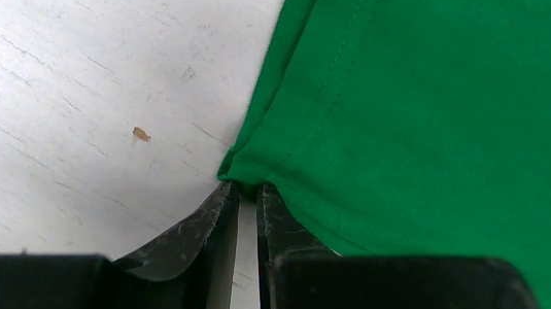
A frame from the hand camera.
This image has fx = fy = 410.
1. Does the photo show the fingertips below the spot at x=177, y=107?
yes
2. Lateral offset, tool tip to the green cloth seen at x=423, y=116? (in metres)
right 0.063 m
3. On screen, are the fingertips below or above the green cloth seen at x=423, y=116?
below
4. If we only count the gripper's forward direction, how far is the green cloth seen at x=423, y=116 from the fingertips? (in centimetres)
roughly 1.8 cm
